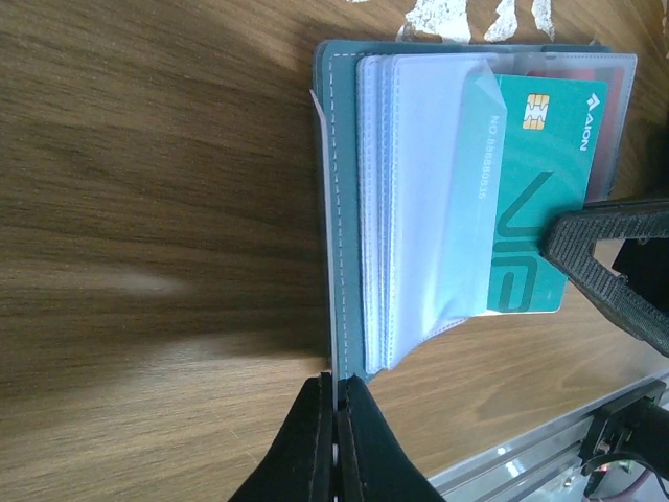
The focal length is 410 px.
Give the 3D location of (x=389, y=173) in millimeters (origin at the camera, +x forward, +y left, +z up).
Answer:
(112, -15, 22)

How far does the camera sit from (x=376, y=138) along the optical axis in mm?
108

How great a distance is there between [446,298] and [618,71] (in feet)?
0.356

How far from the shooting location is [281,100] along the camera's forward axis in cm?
10.0

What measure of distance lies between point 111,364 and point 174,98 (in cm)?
6.2

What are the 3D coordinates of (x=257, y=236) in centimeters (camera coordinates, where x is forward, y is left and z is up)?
(10.8, 2.0, 0.5)

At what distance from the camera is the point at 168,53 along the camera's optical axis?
0.083 meters

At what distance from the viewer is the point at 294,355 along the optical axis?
0.424ft

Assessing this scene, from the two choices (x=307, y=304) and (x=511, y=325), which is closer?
(x=307, y=304)

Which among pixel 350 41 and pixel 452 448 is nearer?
pixel 350 41

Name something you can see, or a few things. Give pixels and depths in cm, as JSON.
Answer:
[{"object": "green card", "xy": [538, 188], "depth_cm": 14.3}, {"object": "card holder", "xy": [345, 209], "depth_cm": 11.1}]

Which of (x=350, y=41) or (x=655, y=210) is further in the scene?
(x=655, y=210)

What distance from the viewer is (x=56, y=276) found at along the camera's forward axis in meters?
0.083

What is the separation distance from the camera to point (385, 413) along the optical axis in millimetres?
169

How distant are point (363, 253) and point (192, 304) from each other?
4.8 cm

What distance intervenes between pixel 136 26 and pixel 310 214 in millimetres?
59

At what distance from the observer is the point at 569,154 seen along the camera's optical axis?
142 millimetres

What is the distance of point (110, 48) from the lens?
77 mm
